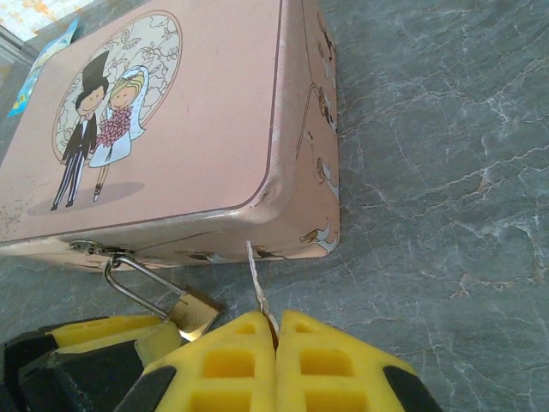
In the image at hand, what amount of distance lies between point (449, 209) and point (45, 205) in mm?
233

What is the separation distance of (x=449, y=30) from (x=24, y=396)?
0.30 meters

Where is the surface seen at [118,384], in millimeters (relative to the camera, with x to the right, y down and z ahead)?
(-75, 86, 157)

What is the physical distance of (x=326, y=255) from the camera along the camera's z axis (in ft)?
0.65

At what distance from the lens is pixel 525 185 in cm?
16.3

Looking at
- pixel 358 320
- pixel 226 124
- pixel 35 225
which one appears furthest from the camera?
pixel 35 225

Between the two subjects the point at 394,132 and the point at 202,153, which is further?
the point at 394,132

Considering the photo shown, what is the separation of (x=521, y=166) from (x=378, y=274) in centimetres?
9.0

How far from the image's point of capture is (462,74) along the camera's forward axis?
7.86 inches

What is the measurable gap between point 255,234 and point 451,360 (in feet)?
0.35

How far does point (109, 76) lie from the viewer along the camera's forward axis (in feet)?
0.73

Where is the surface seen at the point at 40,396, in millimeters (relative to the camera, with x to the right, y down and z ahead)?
(-101, 83, 142)

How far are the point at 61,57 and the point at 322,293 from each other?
0.930 feet

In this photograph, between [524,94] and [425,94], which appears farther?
[425,94]

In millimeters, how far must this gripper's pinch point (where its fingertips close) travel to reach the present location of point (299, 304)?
104

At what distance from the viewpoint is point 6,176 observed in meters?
0.24

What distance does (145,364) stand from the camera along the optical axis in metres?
0.17

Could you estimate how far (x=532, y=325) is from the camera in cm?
14.3

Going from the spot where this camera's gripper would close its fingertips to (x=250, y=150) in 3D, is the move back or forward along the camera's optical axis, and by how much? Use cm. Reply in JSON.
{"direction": "forward", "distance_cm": 4.6}

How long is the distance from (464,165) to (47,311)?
35.3 cm

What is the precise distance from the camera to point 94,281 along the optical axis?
0.935 feet

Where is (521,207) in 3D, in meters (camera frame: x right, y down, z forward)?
(0.118, 0.002, 0.160)

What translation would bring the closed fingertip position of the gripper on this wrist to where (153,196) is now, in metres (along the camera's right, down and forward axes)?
(-0.059, -0.038, 0.064)

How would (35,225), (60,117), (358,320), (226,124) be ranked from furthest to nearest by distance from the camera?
(60,117) > (35,225) > (358,320) > (226,124)

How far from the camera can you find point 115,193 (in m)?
0.17

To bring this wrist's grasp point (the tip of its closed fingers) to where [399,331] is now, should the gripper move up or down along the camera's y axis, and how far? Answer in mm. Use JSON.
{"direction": "down", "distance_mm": 29}

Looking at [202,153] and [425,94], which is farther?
[425,94]
